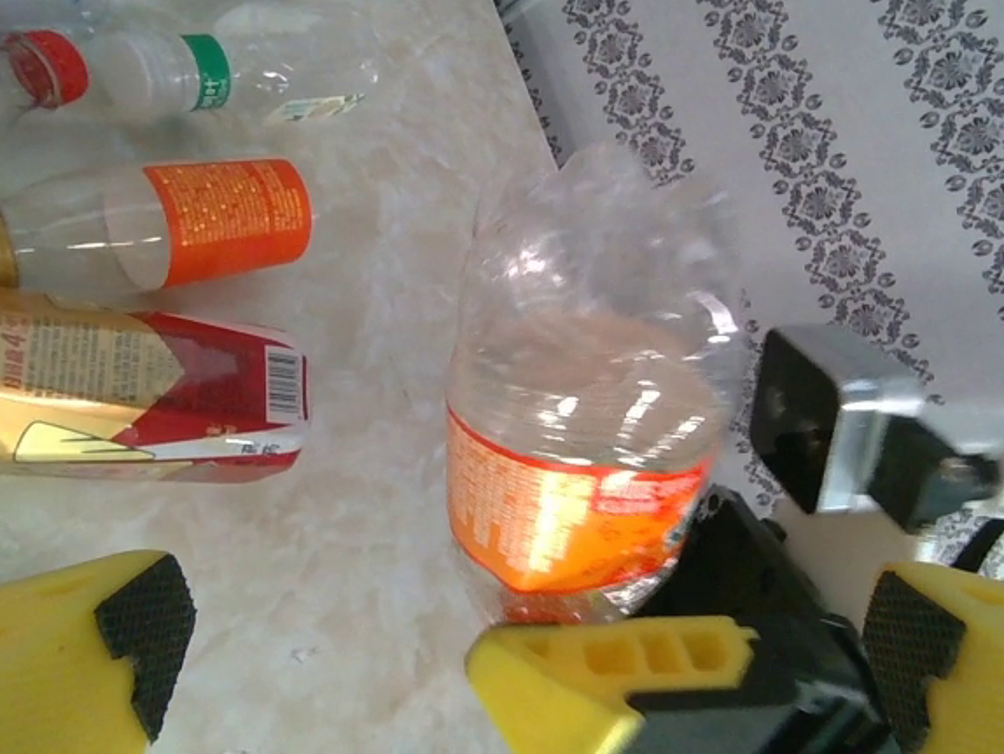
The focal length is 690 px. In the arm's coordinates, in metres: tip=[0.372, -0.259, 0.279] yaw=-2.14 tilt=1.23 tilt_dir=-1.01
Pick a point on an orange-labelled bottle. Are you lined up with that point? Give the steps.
Orange-labelled bottle: pixel (165, 226)
Going straight down, the gripper lands: left of the picture
Error right in the picture ~ -0.005 m (as if seen from straight overhead; perspective puts the point's pixel right of the landing spot)
Error up in the picture ~ 0.176 m
Picture right, in the arm's axes = (cos(yaw), sin(yaw)) = (cos(-2.14), sin(-2.14)) = (-0.539, -0.842)
Picture up, in the arm's axes = (-sin(yaw), cos(yaw)) = (0.842, -0.539)
Move = error right * picture right + error up * picture up = -0.005 * (-0.539, -0.842) + 0.176 * (0.842, -0.539) = (0.151, -0.091) m
New position = tip + move = (0.372, -0.259) + (0.151, -0.091) = (0.523, -0.350) m
Distance to move = sqrt(0.151**2 + (-0.091)**2) = 0.176 m
Lined up (within 0.02 m)? 0.176 >= 0.02, so no
